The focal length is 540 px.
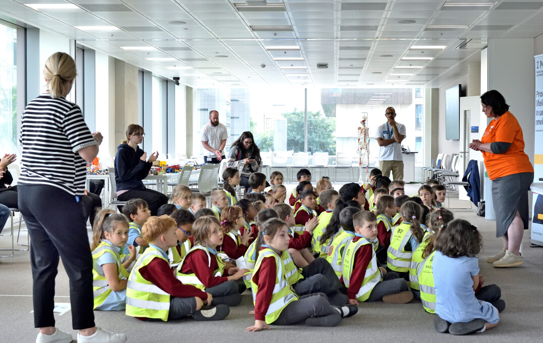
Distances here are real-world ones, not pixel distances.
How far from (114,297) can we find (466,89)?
12.6m

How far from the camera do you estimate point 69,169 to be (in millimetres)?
2645

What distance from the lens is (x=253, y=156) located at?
8.48 metres

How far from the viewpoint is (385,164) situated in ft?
29.7

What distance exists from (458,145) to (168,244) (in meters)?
13.0

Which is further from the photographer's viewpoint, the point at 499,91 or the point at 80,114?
the point at 499,91

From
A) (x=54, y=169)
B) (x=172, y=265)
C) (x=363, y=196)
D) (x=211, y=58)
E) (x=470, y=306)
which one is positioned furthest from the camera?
(x=211, y=58)

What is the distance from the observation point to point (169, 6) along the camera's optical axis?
25.0 feet

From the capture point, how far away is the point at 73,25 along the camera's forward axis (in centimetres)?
895

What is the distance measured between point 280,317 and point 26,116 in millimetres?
1801

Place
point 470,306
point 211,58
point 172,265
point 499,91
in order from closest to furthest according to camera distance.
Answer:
point 470,306 < point 172,265 < point 499,91 < point 211,58

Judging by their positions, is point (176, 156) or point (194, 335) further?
point (176, 156)

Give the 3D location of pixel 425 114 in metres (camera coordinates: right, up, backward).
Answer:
(5.23, 1.93, -18.19)

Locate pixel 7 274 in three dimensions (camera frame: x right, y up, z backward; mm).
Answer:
(-2331, -912, -4738)

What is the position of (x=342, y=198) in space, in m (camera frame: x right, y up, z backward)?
(0.66, -0.25, -4.95)

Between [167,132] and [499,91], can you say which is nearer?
[499,91]

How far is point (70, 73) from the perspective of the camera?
2.63 metres

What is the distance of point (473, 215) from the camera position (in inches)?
360

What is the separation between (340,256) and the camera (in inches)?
156

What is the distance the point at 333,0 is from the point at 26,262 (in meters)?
4.95

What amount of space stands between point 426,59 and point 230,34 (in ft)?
16.0

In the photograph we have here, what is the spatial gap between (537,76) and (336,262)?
357 centimetres

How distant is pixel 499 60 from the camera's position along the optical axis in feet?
30.5
